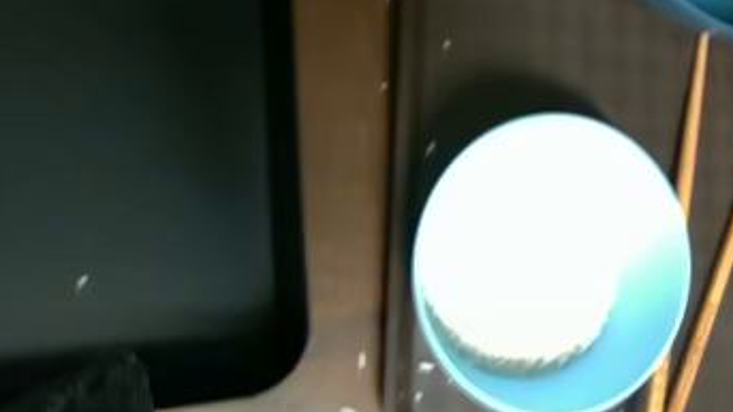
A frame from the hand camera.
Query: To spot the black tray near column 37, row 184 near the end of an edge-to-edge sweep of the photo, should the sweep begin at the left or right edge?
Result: Right
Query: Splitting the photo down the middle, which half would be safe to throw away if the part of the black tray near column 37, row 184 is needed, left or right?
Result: Right
